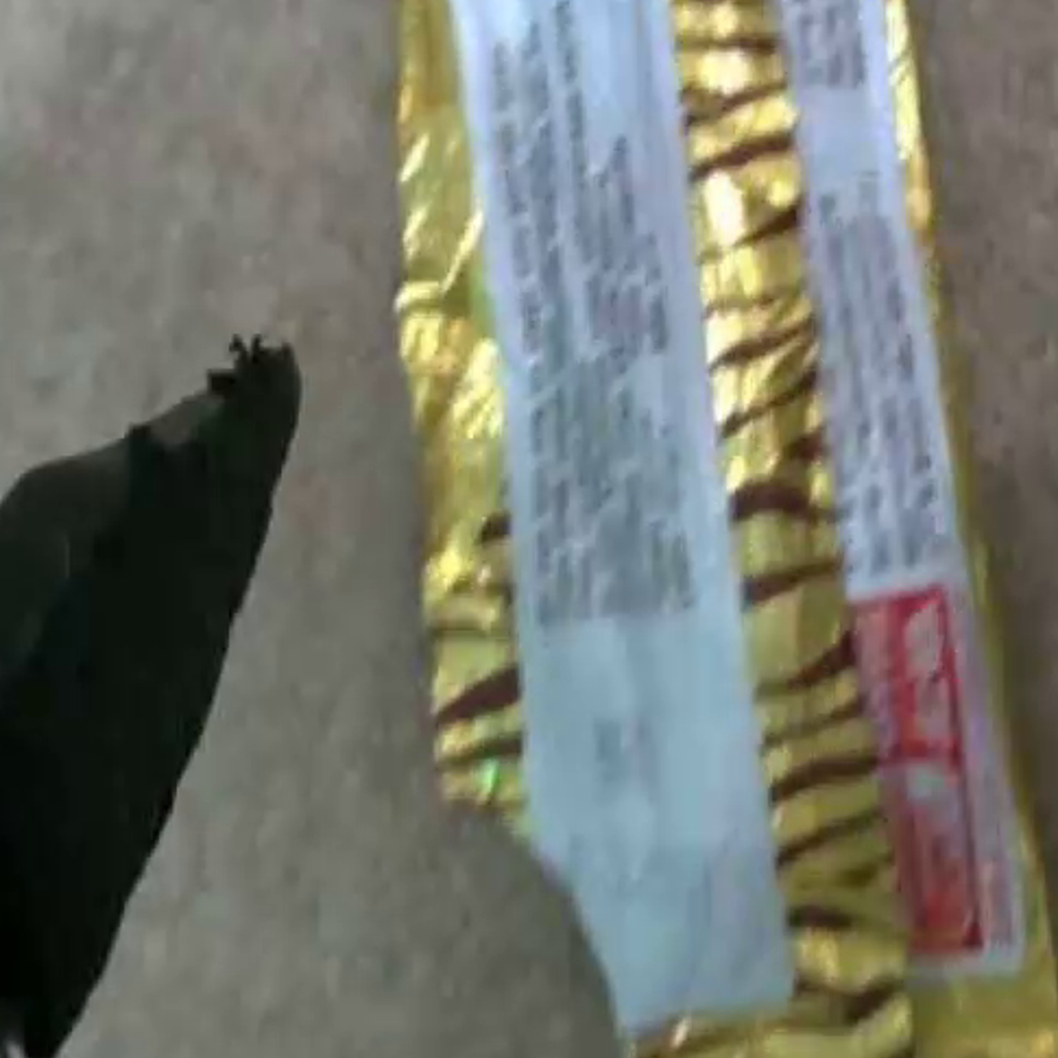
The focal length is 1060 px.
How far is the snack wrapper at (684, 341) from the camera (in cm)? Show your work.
True span ≈ 6.6 cm
Edge pixels: (412, 380), (939, 305)
Span in the image = √((939 − 412)² + (380 − 305)²) = 532 px
Depth = focal length × true span / span in the image = 1060 × 6.6 / 532 = 13.2 cm
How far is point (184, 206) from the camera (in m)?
0.16
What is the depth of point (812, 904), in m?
0.12
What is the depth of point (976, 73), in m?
0.14
